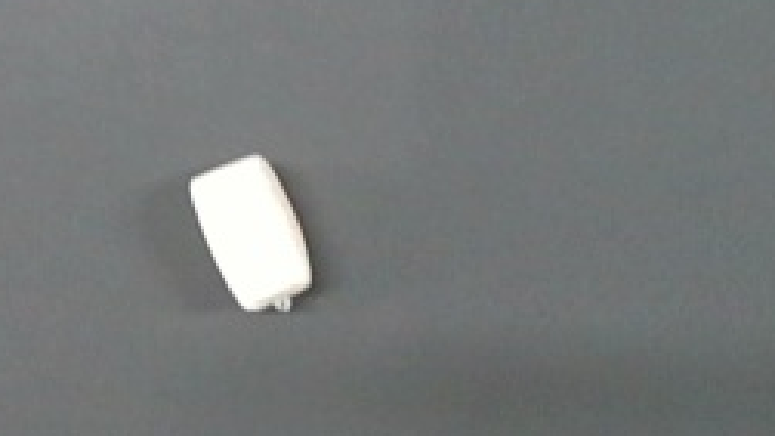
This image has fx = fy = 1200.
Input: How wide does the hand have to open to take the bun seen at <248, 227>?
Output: approx. 4 cm
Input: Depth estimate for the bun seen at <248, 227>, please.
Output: approx. 51 cm
